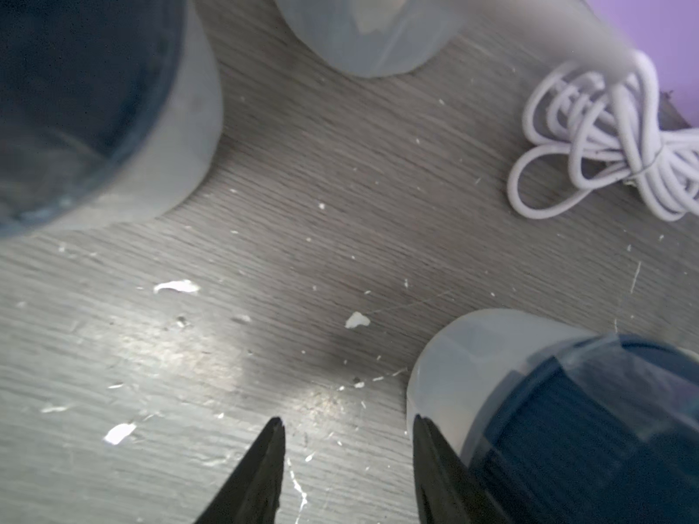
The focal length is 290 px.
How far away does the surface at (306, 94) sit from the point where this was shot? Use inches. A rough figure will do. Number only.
5
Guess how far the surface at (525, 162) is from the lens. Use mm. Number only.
129
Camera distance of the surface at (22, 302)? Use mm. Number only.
108
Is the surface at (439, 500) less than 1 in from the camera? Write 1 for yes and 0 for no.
0
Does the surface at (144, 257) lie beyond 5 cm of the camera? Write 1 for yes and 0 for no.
1
